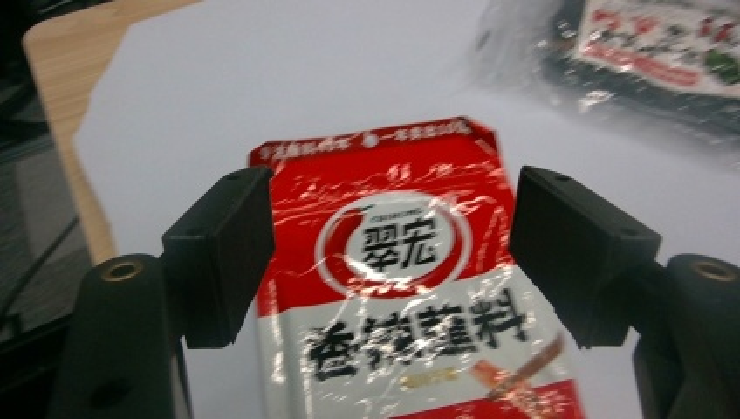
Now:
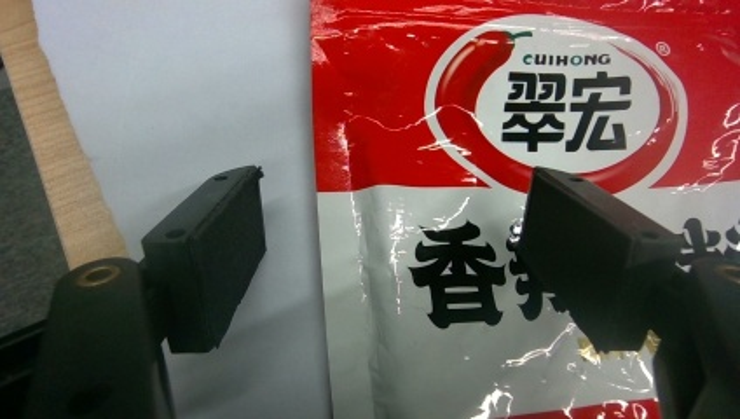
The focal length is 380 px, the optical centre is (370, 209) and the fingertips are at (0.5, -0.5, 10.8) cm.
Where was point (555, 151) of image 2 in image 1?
[395, 269]
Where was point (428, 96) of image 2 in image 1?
[316, 253]
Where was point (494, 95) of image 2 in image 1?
[357, 243]
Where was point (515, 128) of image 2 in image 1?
[370, 260]
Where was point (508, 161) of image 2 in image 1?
[366, 281]
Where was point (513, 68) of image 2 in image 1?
[366, 226]
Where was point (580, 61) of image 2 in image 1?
[404, 215]
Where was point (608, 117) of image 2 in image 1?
[424, 244]
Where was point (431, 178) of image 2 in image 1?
[319, 299]
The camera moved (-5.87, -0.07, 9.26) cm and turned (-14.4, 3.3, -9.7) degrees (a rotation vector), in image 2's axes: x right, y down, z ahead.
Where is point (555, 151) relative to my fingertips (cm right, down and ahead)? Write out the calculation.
Same point in image 1: (395, 269)
Lens distortion: small
Without the rotation = (395, 269) rotated by (14.4, -3.3, 9.7) degrees = (371, 175)
Disparity in x = 371 − 555 = -184 px
Pixels from centre = 371 − 370 = 1 px
Depth = (focal length × move right − pixels from centre × move ahead) / disparity = (380 × (-5.87) − 1 × 9.26) / (-184) = (-2230.6 − 9.26) / (-184) = -2239.86 / (-184) = 12.2 cm
Right of the camera = (x − centre x) × depth / focal length = (555 − 370) × 12.2 / 380 = 5.9 cm
Down from the camera = (y − centre y) × depth / focal length = (151 − 209) × 12.2 / 380 = -1.9 cm
Offset = (right, down, depth) − fingertips = (5.9, -1.9, 12.2) − (0.5, -0.5, 10.8) = (5.4, -1.4, 1.4) cm
If I closed now, would that point be between the fingertips? no
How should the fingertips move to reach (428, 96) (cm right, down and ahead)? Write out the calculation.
Same point in image 1: (316, 253)
Lens distortion: small
Without the rotation = (316, 253) rotated by (14.4, -3.3, 9.7) degrees = (294, 146)
Disparity in x = 294 − 428 = -134 px
Pixels from centre = 294 − 370 = -76 px
Depth = (focal length × move right − pixels from centre × move ahead) / disparity = (380 × (-5.87) − (-76) × 9.26) / (-134) = (-2230.6 − (-703.76)) / (-134) = -1526.84 / (-134) = 11.4 cm
Right of the camera = (x − centre x) × depth / focal length = (428 − 370) × 11.4 / 380 = 1.7 cm
Down from the camera = (y − centre y) × depth / focal length = (96 − 209) × 11.4 / 380 = -3.4 cm
Offset = (right, down, depth) − fingertips = (1.7, -3.4, 11.4) − (0.5, -0.5, 10.8) = (1.2, -2.9, 0.6) cm
If I closed now, would that point be between the fingertips? no
